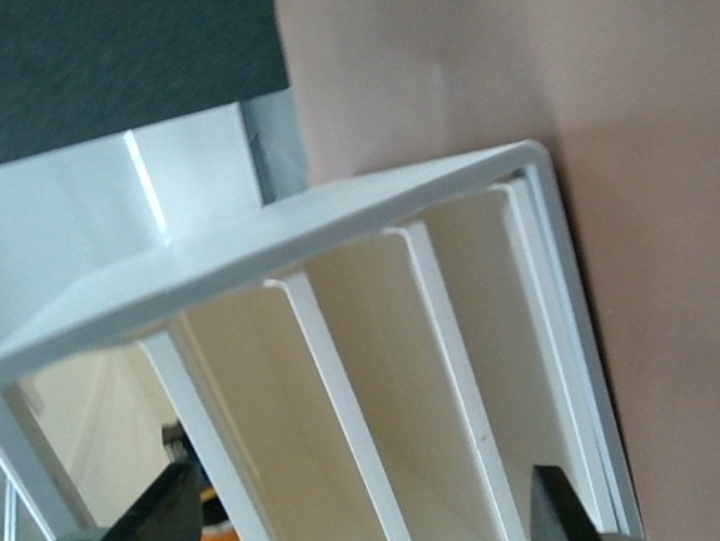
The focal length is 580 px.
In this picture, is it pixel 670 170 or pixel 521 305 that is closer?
pixel 670 170

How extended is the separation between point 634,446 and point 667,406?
0.05 m

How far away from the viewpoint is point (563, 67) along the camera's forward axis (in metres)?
0.29

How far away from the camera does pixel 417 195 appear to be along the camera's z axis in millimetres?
287

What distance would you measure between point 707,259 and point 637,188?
1.86 inches

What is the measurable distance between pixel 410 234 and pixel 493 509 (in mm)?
177

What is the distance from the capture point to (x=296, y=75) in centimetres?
67.0

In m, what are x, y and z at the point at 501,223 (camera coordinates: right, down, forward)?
(0.084, -0.028, 0.337)

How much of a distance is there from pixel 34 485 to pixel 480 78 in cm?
31.6

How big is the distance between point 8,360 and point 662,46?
0.30 metres

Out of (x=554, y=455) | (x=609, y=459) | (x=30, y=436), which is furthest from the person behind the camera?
(x=554, y=455)

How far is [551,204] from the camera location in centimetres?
31.5

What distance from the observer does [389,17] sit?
43.3 centimetres

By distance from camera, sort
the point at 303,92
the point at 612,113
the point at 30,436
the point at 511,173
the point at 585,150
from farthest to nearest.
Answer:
1. the point at 303,92
2. the point at 511,173
3. the point at 585,150
4. the point at 612,113
5. the point at 30,436

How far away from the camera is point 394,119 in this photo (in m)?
0.48

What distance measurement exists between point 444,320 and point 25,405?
0.645 ft

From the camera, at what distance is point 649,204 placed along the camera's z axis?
267 mm

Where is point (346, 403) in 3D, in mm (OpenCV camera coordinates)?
(-6, 67, 291)

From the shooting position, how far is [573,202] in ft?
1.04

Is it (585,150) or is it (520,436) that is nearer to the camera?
(585,150)

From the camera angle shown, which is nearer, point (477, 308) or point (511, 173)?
point (511, 173)

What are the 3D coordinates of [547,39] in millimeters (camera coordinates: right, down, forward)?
(97, -119, 292)

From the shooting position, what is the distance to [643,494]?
35.1cm
